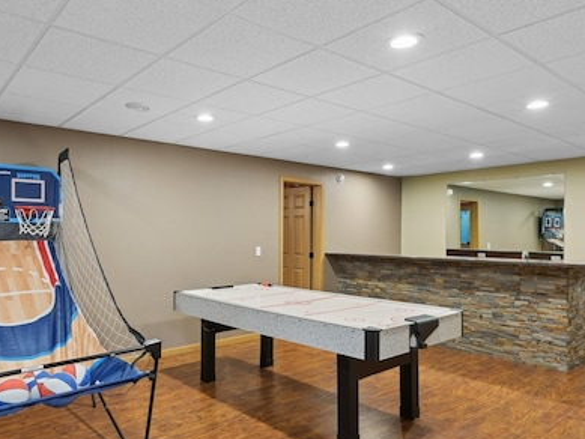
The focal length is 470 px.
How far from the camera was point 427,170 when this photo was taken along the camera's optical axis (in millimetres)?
7662

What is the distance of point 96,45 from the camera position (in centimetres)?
247

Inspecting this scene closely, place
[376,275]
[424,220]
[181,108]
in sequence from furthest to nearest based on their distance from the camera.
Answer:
[424,220] → [376,275] → [181,108]

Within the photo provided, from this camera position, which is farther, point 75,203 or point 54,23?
point 75,203

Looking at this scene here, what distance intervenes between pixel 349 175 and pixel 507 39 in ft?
15.8

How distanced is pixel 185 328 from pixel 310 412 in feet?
6.83

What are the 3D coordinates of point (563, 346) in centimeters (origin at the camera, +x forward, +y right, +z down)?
(500, 260, 125)

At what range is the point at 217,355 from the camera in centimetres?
514

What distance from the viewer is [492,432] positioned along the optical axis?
3372mm

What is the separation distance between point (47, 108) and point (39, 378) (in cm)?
216

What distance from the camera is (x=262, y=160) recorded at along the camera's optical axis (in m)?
6.12

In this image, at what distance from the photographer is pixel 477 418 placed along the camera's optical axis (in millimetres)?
3616

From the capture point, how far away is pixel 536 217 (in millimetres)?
13372

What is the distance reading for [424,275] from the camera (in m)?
6.08

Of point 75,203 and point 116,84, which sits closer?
point 116,84

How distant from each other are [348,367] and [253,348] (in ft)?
8.81

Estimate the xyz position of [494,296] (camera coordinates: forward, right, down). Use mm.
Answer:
(5507, 2155, 857)

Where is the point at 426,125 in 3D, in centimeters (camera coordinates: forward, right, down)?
(457, 118, -85)

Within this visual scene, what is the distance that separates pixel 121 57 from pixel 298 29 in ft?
3.41

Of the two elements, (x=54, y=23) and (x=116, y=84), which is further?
(x=116, y=84)

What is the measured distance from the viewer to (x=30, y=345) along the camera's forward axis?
3.13 m

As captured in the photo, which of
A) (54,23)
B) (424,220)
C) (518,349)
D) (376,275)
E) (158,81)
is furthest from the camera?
(424,220)

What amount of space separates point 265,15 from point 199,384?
3.15m
